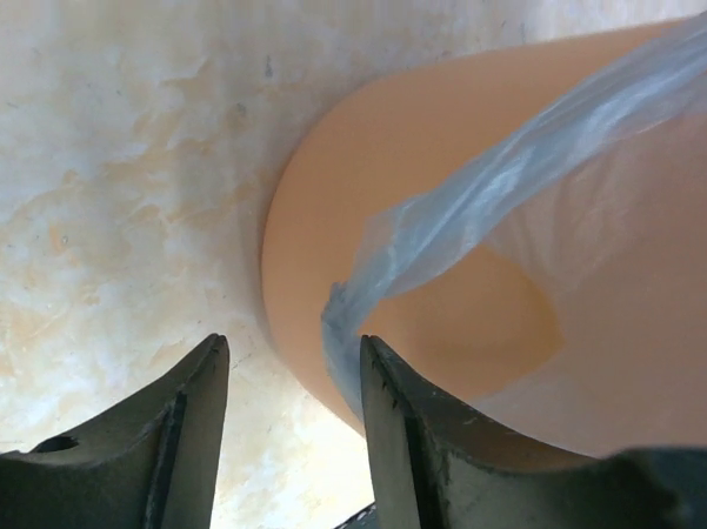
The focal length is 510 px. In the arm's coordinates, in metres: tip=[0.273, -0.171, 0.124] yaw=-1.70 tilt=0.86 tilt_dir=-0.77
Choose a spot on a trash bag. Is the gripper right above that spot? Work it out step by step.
Trash bag: pixel (626, 196)
Going straight down, the gripper lands at: (154, 279)
Offset right in the image ≈ 0.054 m
Offset up in the image ≈ 0.046 m
Image right, in the arm's axes = (cos(yaw), sin(yaw)) = (cos(-1.70), sin(-1.70)) = (-0.129, -0.992)
Image up, in the arm's axes = (-sin(yaw), cos(yaw)) = (0.992, -0.129)
Move = offset right × image right + offset up × image up = 0.054 × (-0.129, -0.992) + 0.046 × (0.992, -0.129) = (0.039, -0.060) m
Goal = tip + move = (0.273, -0.171) + (0.039, -0.060) = (0.312, -0.231) m
Distance to move = √(0.039² + (-0.060)²) = 0.072 m
Lined up (within 0.02 m)? 0.072 ≥ 0.02, so no
